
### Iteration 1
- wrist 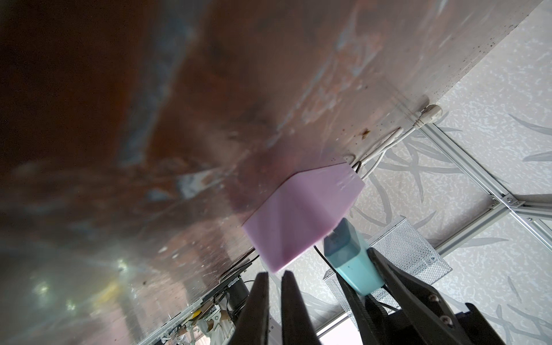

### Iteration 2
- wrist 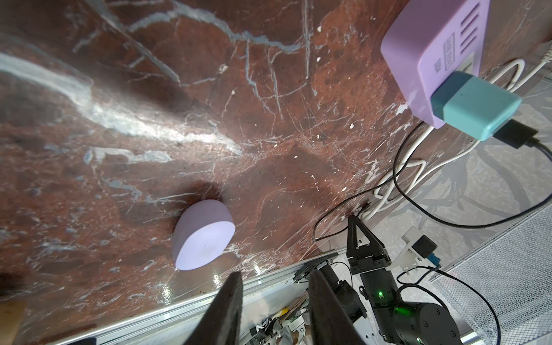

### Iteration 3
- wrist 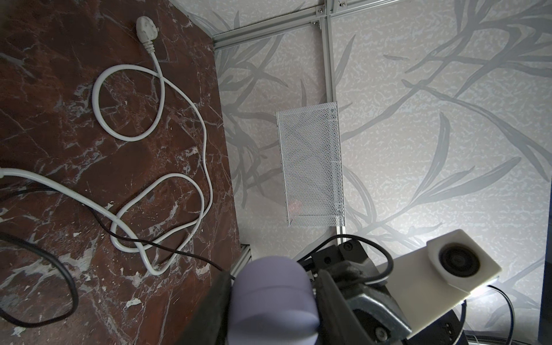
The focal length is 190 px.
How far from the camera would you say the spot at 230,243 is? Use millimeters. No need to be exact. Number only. 648
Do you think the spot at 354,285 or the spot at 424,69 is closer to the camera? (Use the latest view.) spot at 354,285
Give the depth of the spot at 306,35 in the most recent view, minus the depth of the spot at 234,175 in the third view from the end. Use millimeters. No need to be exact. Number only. 582
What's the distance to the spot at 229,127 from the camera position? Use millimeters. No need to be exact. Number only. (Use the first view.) 36
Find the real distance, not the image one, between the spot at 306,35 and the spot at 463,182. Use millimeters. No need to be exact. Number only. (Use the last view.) 659
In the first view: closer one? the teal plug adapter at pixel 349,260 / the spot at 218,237 spot at 218,237
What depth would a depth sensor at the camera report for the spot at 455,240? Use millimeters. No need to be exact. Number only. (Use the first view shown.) 639
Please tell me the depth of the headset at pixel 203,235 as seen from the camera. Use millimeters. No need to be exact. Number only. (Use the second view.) 137
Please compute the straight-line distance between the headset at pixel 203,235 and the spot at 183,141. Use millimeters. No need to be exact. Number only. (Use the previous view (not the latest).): 65
